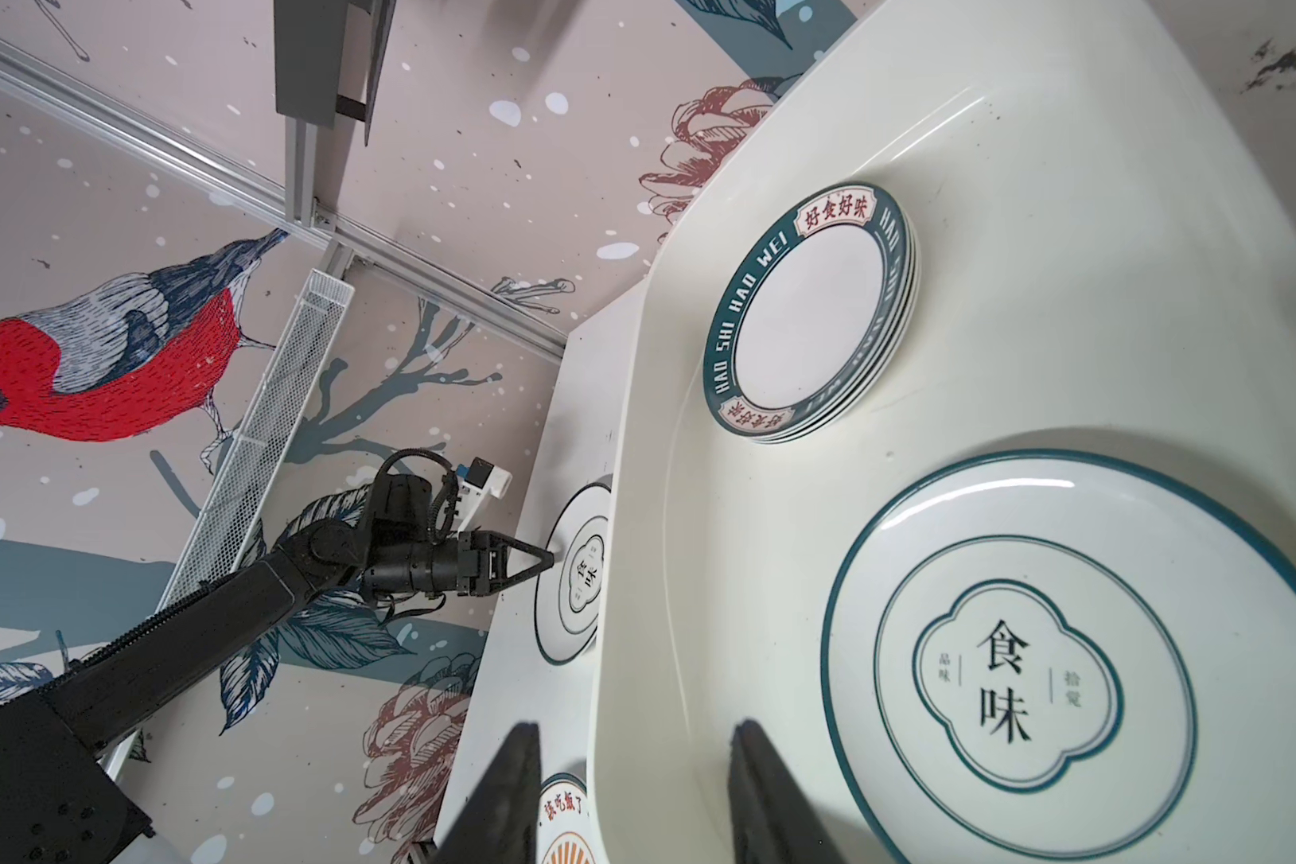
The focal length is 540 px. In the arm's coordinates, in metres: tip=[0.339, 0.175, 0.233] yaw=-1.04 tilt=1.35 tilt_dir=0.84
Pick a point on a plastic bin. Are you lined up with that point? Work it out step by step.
Plastic bin: at (1031, 178)
Going straight down, the gripper lands at: (1108, 837)
Offset right in the picture ≈ 0.111 m, after correcting for the viewing angle (in raw pixels, the point is left of the landing spot)
Offset up in the picture ≈ 0.277 m
Picture right, in the arm's axes = (cos(yaw), sin(yaw)) = (cos(-1.04), sin(-1.04)) = (0.506, -0.862)
Picture up, in the arm's axes = (-sin(yaw), cos(yaw)) = (0.862, 0.506)
Move = offset right · picture right + offset up · picture up = 0.111 · (0.506, -0.862) + 0.277 · (0.862, 0.506) = (0.295, 0.044) m
New position = tip + move = (0.339, 0.175) + (0.295, 0.044) = (0.634, 0.219) m
Length of the move = √(0.295² + 0.044²) = 0.298 m
Lined up (within 0.02 m)? 0.298 ≥ 0.02, so no
